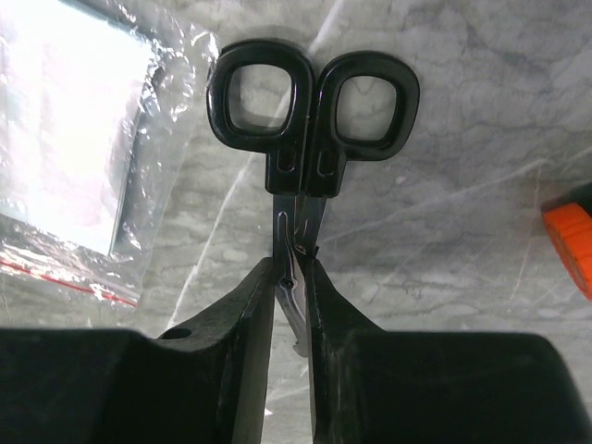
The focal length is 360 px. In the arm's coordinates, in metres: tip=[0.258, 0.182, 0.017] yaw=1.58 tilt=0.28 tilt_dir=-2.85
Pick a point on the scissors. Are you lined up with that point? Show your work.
Scissors: at (307, 152)
Where the gripper would land: (290, 265)
Offset right in the image: about 0.006 m
Offset up in the image: about 0.051 m
Image right, in the arm's axes = (cos(yaw), sin(yaw)) = (cos(1.58), sin(1.58)) = (-0.009, 1.000)
Image up, in the arm's axes = (-sin(yaw), cos(yaw)) = (-1.000, -0.009)
Move = offset right * image right + offset up * image up = 0.006 * (-0.009, 1.000) + 0.051 * (-1.000, -0.009) = (-0.051, 0.006) m
Goal = tip + move = (0.258, 0.182) + (-0.051, 0.006) = (0.207, 0.188) m
Distance to move = sqrt((-0.051)^2 + 0.006^2) = 0.051 m
Lined up (within 0.02 m)? 0.051 >= 0.02, so no
